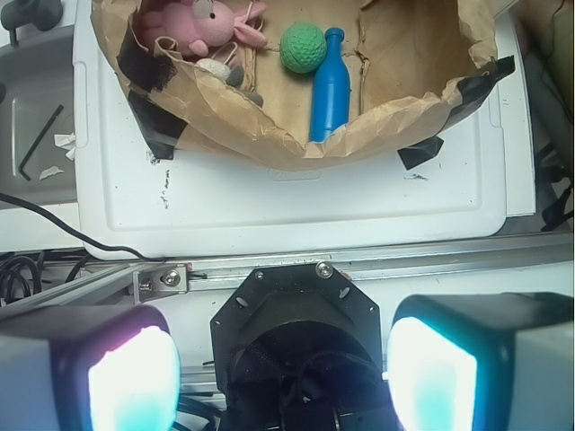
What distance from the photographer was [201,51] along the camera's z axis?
0.27m

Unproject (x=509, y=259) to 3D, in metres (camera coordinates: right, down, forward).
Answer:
(0.271, 0.046, 0.321)

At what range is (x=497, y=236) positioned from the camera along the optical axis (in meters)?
0.32

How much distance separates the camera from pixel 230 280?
32.0cm

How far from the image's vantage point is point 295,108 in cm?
29.4

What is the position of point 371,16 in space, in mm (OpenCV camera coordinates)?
(96, -198, 275)

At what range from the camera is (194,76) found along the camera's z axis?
0.551 feet

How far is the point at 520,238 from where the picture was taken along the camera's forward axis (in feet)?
1.05

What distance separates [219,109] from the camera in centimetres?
17.2

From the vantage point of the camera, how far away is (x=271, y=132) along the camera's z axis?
6.93 inches

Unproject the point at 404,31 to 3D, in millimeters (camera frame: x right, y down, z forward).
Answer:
(127, -182, 273)

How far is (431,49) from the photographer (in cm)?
26.1
